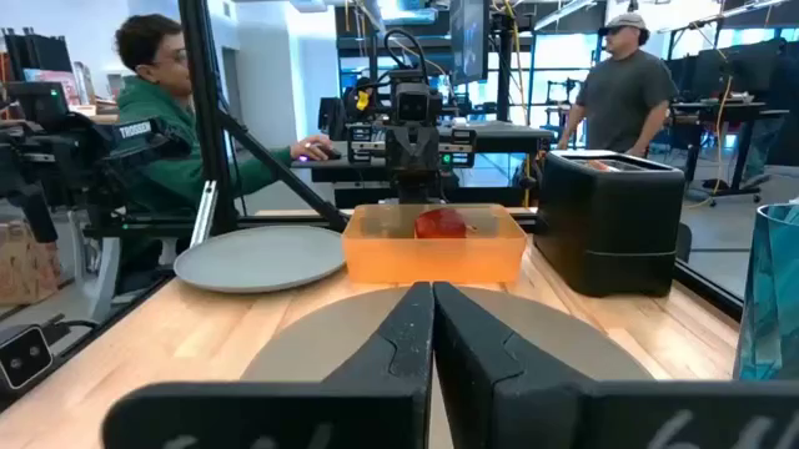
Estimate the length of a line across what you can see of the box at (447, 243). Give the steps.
Real size ≈ 24.6 cm
Edges: (343, 243), (526, 243)
Size in pixels = 526 - 343 = 183 px
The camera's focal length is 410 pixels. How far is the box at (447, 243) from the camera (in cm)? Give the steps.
Depth = focal length · real size / size in pixels = 410 · 24.6 / 183 = 55.1 cm
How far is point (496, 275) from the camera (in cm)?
55.7
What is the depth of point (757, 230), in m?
0.31
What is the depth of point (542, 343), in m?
0.42
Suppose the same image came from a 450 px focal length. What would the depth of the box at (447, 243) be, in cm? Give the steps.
Depth = focal length · real size / size in pixels = 450 · 24.6 / 183 = 60.5 cm
